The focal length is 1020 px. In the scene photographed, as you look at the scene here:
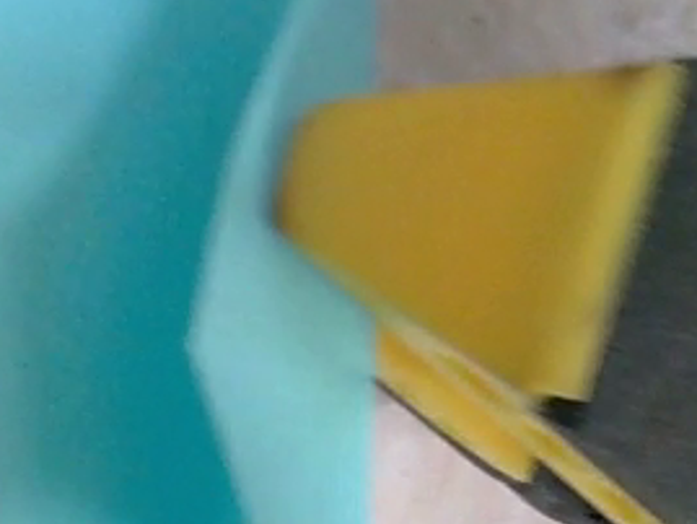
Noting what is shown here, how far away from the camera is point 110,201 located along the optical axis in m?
0.121

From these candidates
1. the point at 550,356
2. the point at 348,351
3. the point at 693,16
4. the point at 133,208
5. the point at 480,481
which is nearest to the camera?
the point at 550,356

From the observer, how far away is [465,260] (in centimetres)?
10.1

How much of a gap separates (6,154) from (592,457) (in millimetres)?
67

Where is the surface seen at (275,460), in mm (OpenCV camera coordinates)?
(-11, 29, 149)

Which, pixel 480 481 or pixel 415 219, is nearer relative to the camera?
pixel 415 219

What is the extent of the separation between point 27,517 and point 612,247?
2.67 inches

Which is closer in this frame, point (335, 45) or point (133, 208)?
point (133, 208)

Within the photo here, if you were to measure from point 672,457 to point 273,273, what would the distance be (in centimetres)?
6.2

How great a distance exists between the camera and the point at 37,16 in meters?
0.113

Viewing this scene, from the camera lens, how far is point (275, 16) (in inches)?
5.99

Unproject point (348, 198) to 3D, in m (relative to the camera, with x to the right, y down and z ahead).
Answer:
(0.000, -0.007, 0.110)

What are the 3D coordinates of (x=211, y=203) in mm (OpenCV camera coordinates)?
(-18, -7, 136)

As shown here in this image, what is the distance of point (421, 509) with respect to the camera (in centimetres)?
20.2

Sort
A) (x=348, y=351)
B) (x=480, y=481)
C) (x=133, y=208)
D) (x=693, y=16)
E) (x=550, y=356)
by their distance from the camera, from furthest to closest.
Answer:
(x=693, y=16)
(x=480, y=481)
(x=348, y=351)
(x=133, y=208)
(x=550, y=356)

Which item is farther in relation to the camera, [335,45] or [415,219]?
[335,45]

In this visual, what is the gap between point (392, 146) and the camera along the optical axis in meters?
0.108

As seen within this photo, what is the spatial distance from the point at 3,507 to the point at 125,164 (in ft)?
0.140

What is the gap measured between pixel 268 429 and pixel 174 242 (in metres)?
0.033

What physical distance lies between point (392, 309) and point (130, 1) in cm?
5.1

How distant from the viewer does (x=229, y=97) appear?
5.55 inches

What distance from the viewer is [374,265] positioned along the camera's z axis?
0.107 meters

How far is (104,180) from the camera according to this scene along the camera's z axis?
0.395ft
